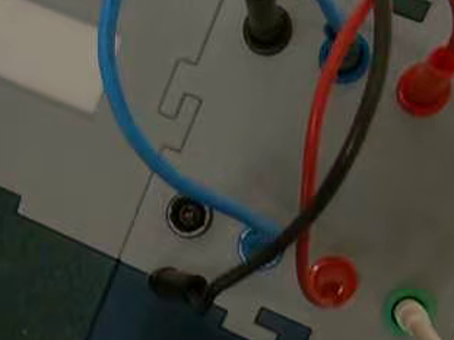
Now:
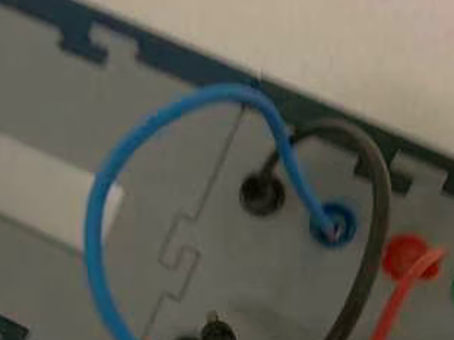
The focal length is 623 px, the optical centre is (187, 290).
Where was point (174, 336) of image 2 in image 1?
[175, 191]
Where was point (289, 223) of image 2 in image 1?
[297, 60]
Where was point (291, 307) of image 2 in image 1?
[300, 152]
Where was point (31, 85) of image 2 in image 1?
out of view
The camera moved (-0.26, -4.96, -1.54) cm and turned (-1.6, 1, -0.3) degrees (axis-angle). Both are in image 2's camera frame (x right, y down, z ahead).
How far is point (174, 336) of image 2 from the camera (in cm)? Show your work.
In image 1: (175, 191)
Lens distortion: small
Corrected for the turn = (175, 191) rotated by (1.6, -1, 0.3) degrees = (165, 173)
Parallax in y = 173 - 336 = -163 px
Pixels from centre = 173 - 290 = -117 px
Depth = (focal length * move down - pixels from centre * move ahead) / parallax = (623 * (-4.96) - (-117) * (-1.54)) / (-163) = (-3090.08 - 180.18) / (-163) = -3270.26 / (-163) = 20.1 cm
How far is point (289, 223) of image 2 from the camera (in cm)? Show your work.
In image 1: (297, 60)
Lens distortion: small
Corrected for the turn = (297, 60) rotated by (1.6, -1, 0.3) degrees = (288, 41)
Parallax in y = 41 - 223 = -182 px
Pixels from centre = 41 - 290 = -249 px
Depth = (focal length * move down - pixels from centre * move ahead) / parallax = (623 * (-4.96) - (-249) * (-1.54)) / (-182) = (-3090.08 - 383.46) / (-182) = -3473.54 / (-182) = 19.1 cm
